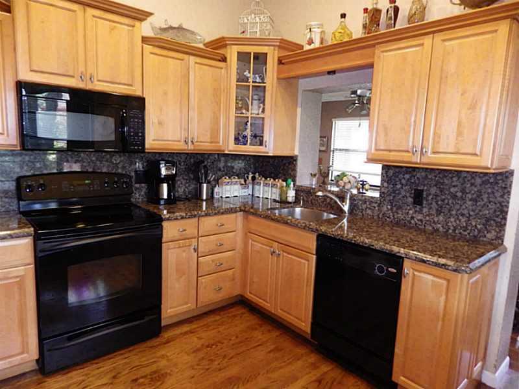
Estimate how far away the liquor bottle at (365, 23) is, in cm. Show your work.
Opposite edges: (366, 7), (363, 35)
Physical size ≈ 20.4 cm
Apparent size = √((366 - 363)² + (35 - 7)²) = 28 px
Focal length ≈ 330 px
Distance = focal length · physical size / apparent size = 330 · 20.4 / 28 = 240.4 cm
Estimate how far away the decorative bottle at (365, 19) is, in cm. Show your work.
Opposite edges: (366, 7), (363, 35)
Physical size ≈ 20.4 cm
Apparent size = √((366 - 363)² + (35 - 7)²) = 28 px
Distance = focal length · physical size / apparent size = 330 · 20.4 / 28 = 240.4 cm
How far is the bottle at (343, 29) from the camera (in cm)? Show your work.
Opposite edges: (341, 12), (341, 42)
Physical size ≈ 21.8 cm
Apparent size = 42 - 12 = 30 px
Distance = focal length · physical size / apparent size = 330 · 21.8 / 30 = 239.8 cm
